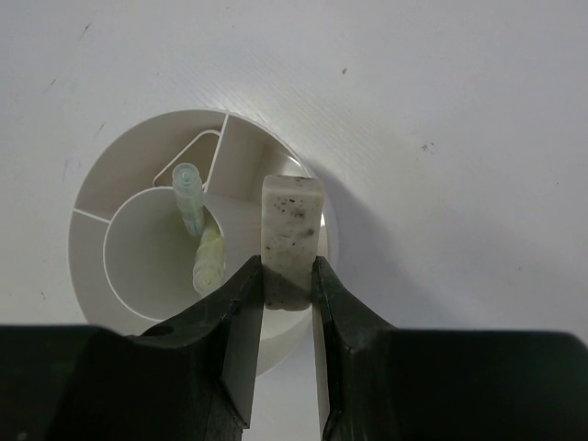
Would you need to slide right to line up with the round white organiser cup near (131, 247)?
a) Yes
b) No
b
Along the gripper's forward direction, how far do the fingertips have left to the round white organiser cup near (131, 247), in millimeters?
22 mm
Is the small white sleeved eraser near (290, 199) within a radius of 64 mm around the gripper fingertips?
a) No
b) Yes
b
